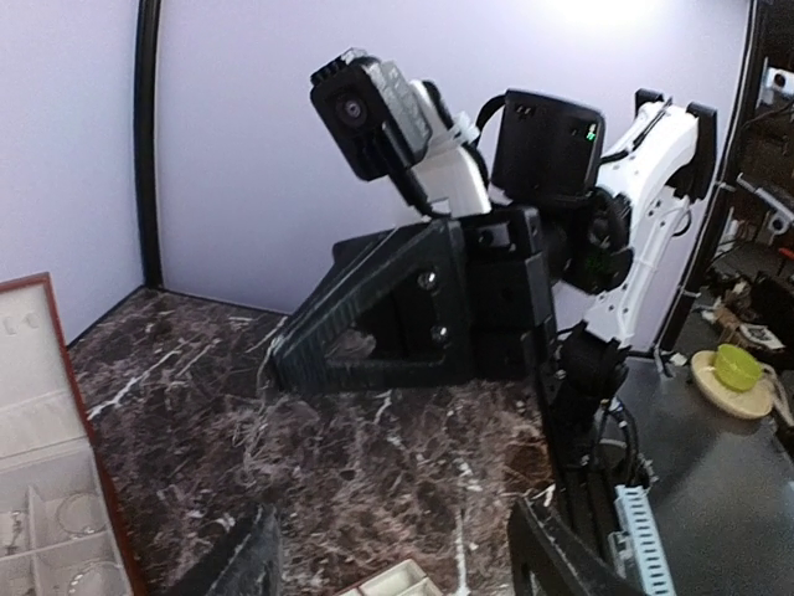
[request] What planar move lines the claw up with the box seen at x=65, y=546, no forward motion?
[A] 28.5 cm left, then 21.5 cm down [B] 28.5 cm right, then 21.5 cm down [C] 28.5 cm left, then 21.5 cm up [D] 28.5 cm right, then 21.5 cm up
[reply] [A] 28.5 cm left, then 21.5 cm down
[request] side-to-side offset of the lid seen at x=40, y=396 from fingertips
[A] 33.5 cm right [B] 33.5 cm left
[reply] [B] 33.5 cm left
[request] Does the TCP fall short of the box seen at x=65, y=546 after 10 cm along its heading?
[A] Yes [B] No
[reply] [B] No
